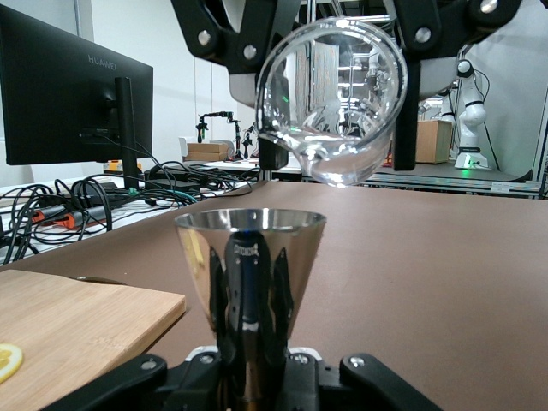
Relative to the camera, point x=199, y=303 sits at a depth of 357 mm.
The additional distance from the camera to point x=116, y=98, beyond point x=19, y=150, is 215 mm.
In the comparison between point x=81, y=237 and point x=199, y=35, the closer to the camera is point x=199, y=35.
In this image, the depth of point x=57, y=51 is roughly 777 mm.
